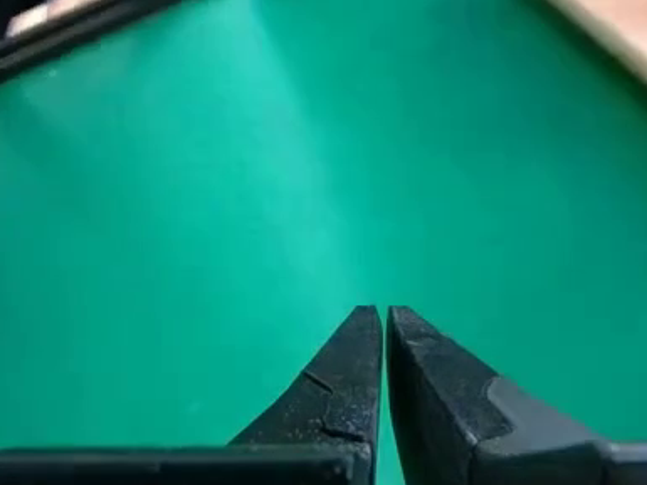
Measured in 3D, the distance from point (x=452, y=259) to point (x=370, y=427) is 242 mm.
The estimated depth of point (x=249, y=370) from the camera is 295 mm.
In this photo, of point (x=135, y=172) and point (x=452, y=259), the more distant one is point (x=135, y=172).
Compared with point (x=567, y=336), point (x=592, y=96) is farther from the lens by 85 mm.
